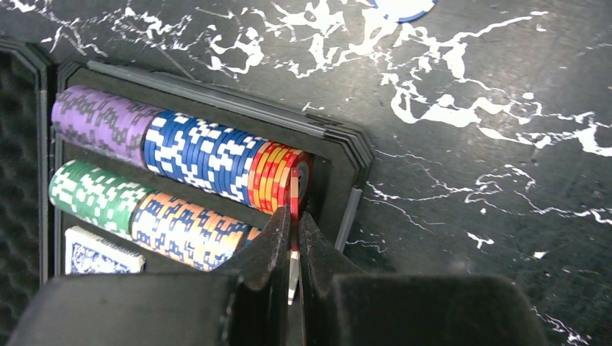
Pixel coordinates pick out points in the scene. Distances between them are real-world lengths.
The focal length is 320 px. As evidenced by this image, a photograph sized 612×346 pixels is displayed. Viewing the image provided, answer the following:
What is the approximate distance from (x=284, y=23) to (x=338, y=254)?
0.560 feet

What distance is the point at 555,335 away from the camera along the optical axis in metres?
0.207

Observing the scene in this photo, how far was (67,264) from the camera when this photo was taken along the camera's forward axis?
23.0cm

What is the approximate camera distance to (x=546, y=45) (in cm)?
17.4

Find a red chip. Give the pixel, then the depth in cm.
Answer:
[294, 194], 14.5 cm

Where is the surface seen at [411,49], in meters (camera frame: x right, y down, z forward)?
(0.064, -0.074, 0.192)

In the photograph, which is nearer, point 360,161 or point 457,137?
point 360,161

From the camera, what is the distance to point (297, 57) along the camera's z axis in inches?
8.30

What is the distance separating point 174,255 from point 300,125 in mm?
108

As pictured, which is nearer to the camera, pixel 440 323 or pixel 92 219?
pixel 440 323

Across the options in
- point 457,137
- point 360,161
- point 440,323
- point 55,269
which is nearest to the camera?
point 440,323

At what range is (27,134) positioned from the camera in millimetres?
224

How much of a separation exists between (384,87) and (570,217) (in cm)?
13.5

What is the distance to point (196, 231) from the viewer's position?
0.182 m

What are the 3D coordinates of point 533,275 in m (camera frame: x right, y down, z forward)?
(0.145, 0.066, 0.202)

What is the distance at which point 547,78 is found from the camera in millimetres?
178

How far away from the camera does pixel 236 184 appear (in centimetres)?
16.8
